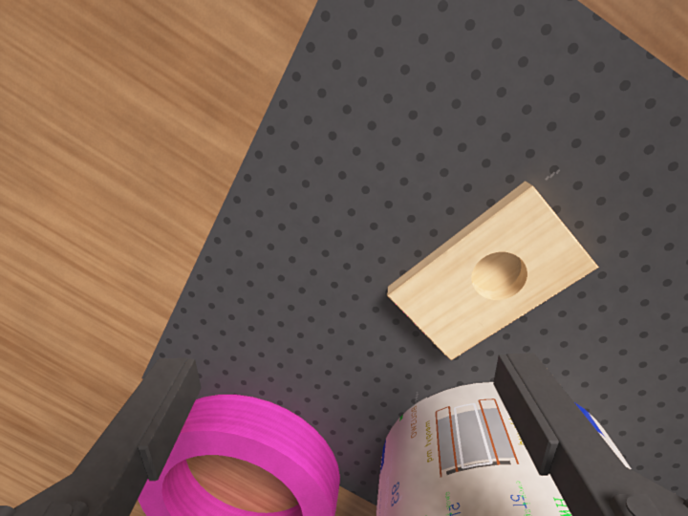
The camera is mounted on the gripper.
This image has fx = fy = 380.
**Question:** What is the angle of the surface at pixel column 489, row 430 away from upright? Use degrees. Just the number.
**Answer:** 2

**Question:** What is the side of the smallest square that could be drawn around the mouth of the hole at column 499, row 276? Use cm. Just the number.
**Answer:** 2.0

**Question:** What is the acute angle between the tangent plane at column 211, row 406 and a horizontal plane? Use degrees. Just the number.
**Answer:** 90

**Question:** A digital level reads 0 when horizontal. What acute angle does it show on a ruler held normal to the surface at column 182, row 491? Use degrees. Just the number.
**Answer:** 0

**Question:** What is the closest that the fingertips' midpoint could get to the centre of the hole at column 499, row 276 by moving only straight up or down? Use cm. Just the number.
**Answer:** 5.5

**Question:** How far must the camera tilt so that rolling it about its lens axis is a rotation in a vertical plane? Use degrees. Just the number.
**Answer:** 66

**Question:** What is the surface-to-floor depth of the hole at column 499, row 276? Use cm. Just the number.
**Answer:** 0.8

